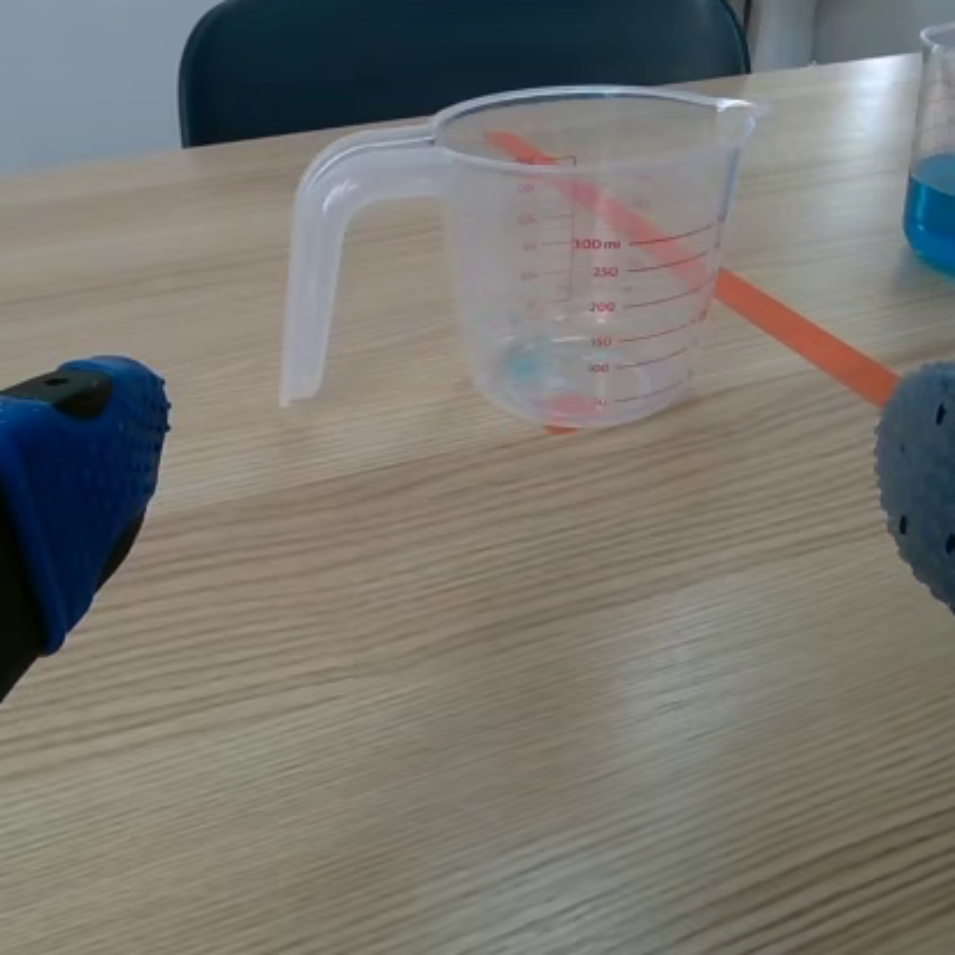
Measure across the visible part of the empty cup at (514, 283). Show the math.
Actual size ~ 10.3 cm
Endpoints: (503, 404), (532, 89)
Size in the image = sqrt((532 - 503)**2 + (404 - 89)**2) = 316 px
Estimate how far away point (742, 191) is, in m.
0.47
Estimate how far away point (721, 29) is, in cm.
69.8
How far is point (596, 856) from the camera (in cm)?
16.1
